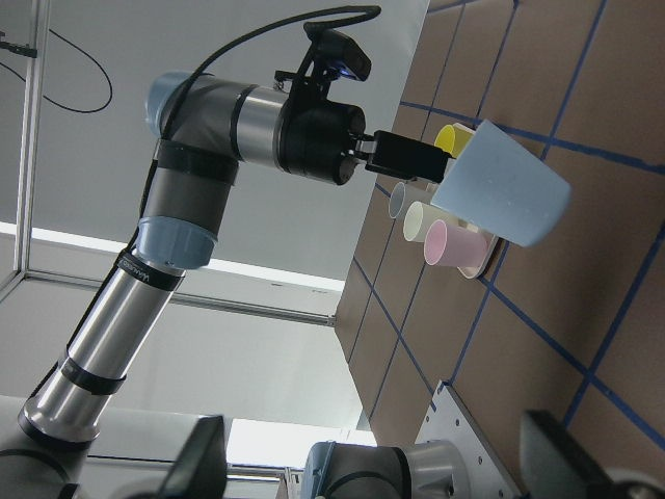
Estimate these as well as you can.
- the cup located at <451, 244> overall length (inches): 3.9
